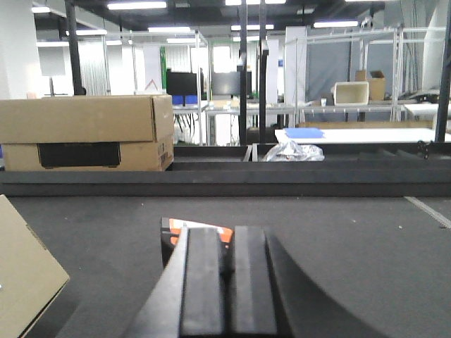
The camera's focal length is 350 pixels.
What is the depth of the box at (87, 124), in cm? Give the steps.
Physical size ≈ 22.6 cm
Edge pixels: (87, 96), (87, 170)
Size in pixels = 170 − 96 = 74 px
Depth = focal length × physical size ÷ size in pixels = 350 × 22.6 ÷ 74 = 106.9 cm
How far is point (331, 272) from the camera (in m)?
0.612
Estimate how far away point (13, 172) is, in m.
1.062
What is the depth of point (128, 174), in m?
1.040
